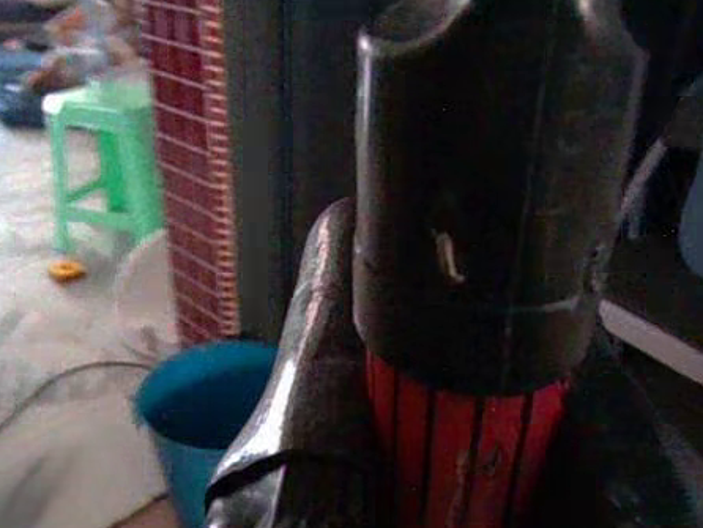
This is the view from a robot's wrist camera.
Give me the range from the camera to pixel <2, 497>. Looks like 1.063 m.
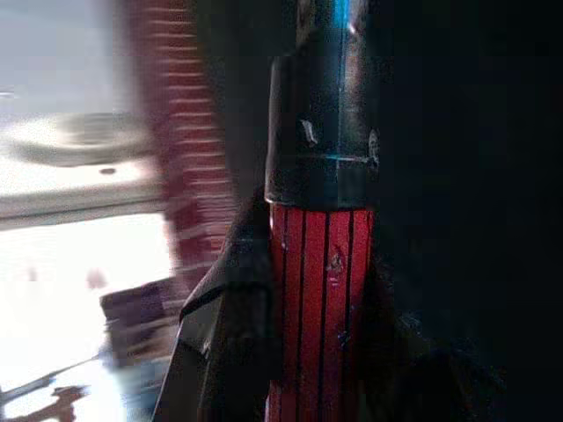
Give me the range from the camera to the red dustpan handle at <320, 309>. Looks like 0.066 m.
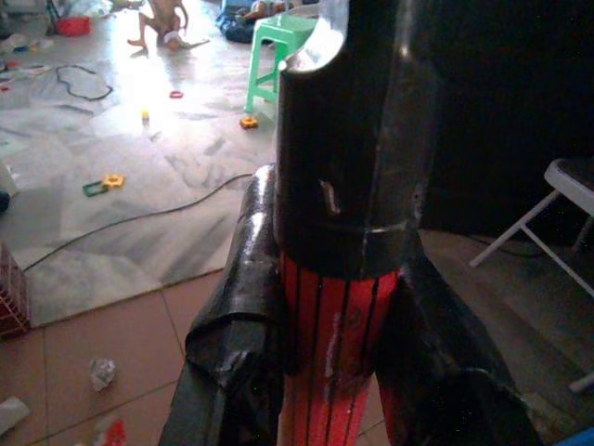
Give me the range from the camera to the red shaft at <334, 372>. Looks like 0.073 m.
